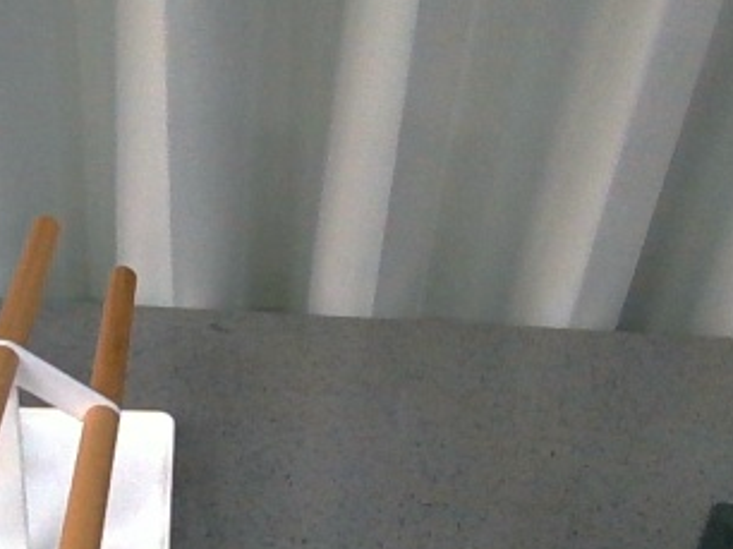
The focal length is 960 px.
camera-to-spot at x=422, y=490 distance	53 cm.
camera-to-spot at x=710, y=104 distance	67 cm.
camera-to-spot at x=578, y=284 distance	70 cm.
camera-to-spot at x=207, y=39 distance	58 cm.
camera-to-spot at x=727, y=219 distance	72 cm.
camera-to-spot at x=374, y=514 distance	50 cm.
